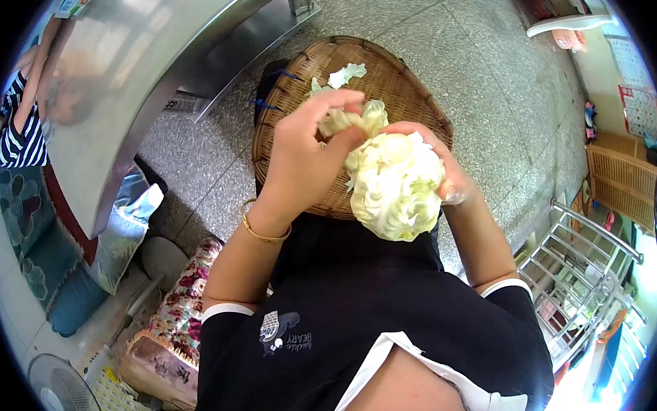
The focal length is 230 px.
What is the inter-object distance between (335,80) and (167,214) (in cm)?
97.2

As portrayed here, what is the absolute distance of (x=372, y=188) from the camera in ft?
0.640

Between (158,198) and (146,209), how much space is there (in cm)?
7.5

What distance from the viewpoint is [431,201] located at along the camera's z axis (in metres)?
0.192

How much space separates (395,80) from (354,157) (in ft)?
0.724

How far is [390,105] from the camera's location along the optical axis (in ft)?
1.170

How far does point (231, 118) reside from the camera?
2.539 feet

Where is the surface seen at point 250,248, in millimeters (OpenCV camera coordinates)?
(-88, 48, 241)

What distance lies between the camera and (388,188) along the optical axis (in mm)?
186

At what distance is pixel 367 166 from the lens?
0.200m

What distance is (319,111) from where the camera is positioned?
6.94 inches

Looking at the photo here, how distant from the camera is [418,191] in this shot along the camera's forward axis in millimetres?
187

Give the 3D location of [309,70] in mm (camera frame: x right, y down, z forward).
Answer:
(-32, -224, 325)

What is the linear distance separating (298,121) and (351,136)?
0.055 metres

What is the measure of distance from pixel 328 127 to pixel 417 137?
0.086 metres

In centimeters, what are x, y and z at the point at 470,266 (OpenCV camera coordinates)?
(22.3, 9.5, 29.5)

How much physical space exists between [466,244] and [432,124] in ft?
0.661

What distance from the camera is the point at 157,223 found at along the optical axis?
0.885 meters
